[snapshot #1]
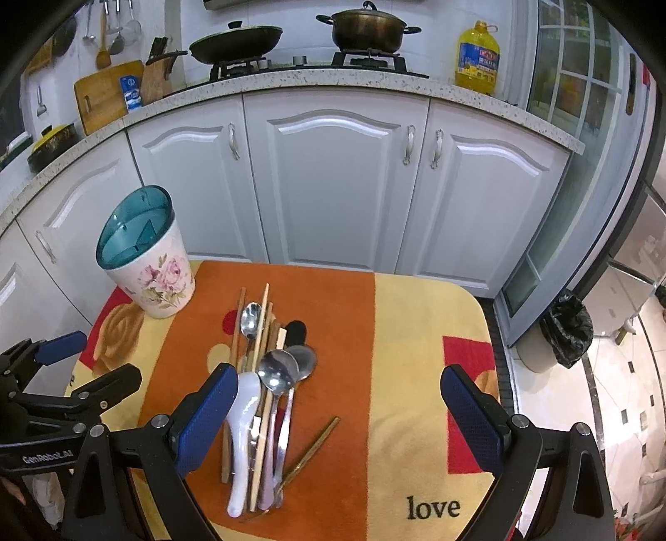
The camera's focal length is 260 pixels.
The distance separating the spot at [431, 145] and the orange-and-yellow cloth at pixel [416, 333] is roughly 48.4 centimeters.
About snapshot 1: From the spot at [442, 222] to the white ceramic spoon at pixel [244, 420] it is 70.5 centimeters.
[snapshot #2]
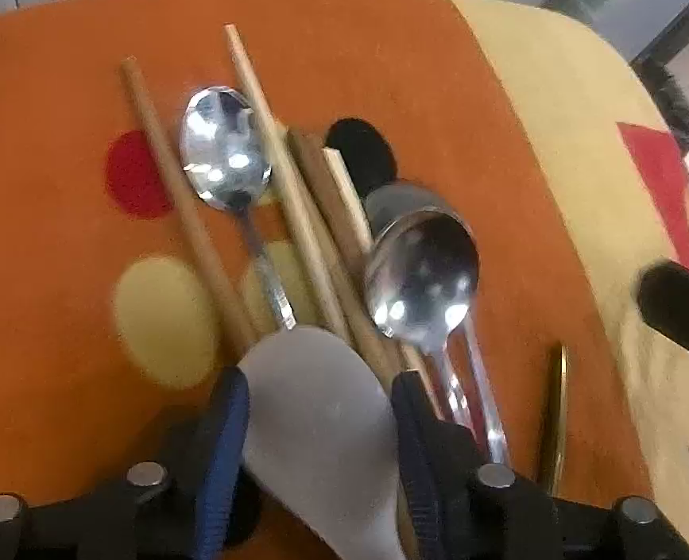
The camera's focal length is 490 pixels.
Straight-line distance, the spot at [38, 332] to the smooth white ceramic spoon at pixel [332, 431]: 9.1 centimeters.
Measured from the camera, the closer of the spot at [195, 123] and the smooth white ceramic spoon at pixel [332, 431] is the smooth white ceramic spoon at pixel [332, 431].
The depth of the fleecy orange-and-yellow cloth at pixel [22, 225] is 13.4 centimeters.
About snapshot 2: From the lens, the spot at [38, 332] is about 12.6 centimeters away.
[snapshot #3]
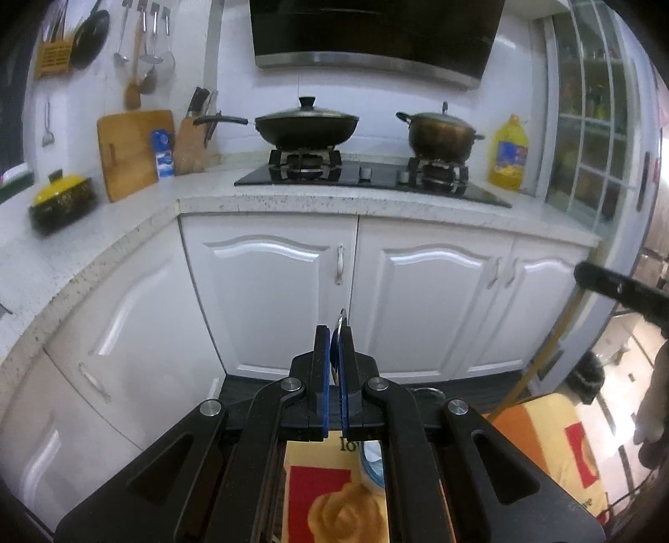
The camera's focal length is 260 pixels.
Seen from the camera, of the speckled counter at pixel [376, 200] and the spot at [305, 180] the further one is the spot at [305, 180].
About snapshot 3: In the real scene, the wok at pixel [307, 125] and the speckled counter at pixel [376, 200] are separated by 30.2 centimeters, point to point.
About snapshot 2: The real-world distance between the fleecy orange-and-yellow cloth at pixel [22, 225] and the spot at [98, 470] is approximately 8.2 centimeters.
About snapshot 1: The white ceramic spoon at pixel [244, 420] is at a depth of 19.6 centimeters.
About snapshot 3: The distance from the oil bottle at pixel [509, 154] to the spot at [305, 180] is 88.6 centimeters.
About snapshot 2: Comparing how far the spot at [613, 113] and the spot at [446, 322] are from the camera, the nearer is the spot at [446, 322].
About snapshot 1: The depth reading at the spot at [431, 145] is 51.3 centimeters.
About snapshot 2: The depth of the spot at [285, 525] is 12.9 centimeters.
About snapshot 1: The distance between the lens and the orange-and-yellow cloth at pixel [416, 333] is 29.0 centimeters.
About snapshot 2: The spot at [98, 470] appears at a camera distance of 11.9 centimeters.
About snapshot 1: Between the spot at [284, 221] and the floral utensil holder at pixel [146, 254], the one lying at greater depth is the spot at [284, 221].
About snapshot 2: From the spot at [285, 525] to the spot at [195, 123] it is 12.7 centimeters.
